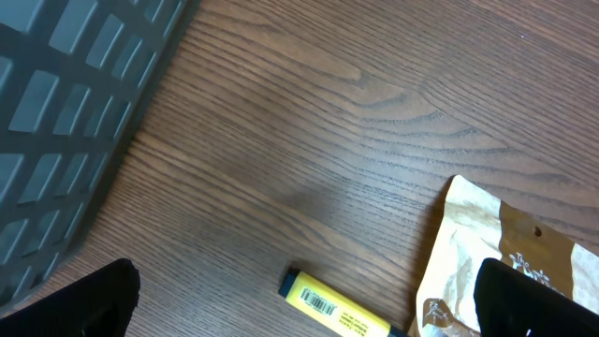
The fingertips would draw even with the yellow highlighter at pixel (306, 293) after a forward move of 9.1 centimeters.
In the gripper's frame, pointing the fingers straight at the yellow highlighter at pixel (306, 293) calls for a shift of 0.5 centimeters to the right and 11.0 centimeters down.
